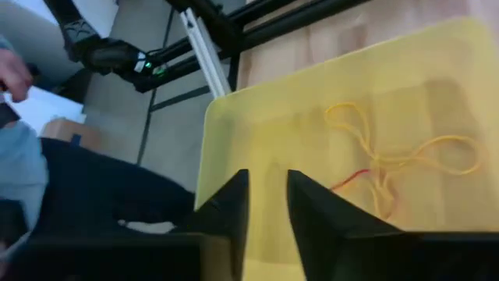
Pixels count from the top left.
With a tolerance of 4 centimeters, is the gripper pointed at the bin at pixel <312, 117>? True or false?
False.

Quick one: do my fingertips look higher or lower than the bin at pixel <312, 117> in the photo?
Lower.

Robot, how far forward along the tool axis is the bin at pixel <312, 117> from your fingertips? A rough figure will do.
19 centimeters.

